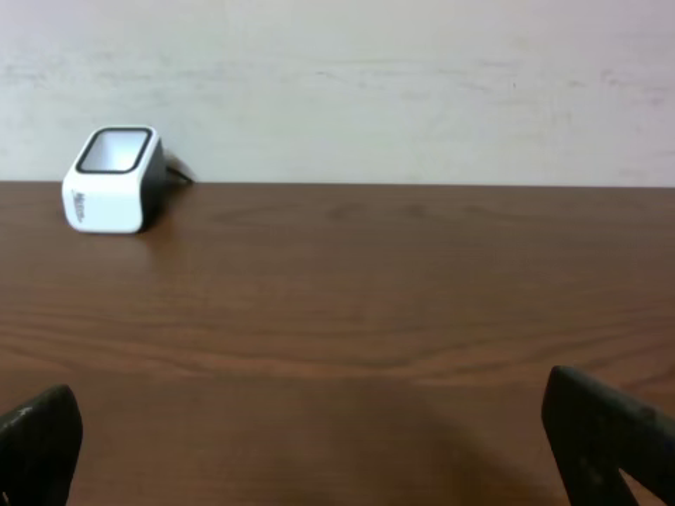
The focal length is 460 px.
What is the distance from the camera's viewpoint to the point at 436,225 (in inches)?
19.77

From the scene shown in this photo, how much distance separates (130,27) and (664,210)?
2.105 feet

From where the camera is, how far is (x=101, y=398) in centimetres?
28.7

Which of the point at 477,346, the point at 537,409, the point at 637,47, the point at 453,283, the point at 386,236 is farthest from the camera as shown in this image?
the point at 637,47

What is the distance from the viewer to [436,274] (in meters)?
0.420

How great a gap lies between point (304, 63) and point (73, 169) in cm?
27.8

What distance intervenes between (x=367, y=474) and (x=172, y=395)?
134 millimetres

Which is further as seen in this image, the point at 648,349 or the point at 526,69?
the point at 526,69

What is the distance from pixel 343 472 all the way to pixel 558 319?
0.217m

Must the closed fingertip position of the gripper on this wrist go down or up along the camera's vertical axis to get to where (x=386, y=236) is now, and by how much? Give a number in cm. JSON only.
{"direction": "up", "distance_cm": 5.1}

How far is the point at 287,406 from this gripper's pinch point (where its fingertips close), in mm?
204

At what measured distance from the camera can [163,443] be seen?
0.261 metres

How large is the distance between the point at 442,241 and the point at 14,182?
572 mm

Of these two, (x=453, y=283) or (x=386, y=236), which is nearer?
(x=453, y=283)

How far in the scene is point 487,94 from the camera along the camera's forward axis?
0.540 metres

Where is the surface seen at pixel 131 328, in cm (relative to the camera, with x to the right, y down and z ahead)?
(-16.2, 5.9, 34.6)

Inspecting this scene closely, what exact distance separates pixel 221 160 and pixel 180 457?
0.404 meters

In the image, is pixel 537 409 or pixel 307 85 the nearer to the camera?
pixel 537 409

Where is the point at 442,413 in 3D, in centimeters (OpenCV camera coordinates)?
(6.4, 9.9, 28.7)

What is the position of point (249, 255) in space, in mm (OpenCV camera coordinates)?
(-87, 2, 443)

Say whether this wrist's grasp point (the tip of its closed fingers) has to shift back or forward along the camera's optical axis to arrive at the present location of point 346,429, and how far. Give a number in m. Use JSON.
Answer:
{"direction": "forward", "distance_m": 0.180}

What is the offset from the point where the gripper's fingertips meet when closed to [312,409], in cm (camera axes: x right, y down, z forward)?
(-0.8, 6.4, 19.1)

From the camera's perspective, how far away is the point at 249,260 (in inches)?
17.12

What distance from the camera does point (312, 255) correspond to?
445 mm

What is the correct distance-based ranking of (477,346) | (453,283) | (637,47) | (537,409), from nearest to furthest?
(537,409)
(477,346)
(453,283)
(637,47)

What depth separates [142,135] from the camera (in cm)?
49.8

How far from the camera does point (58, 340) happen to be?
1.086ft
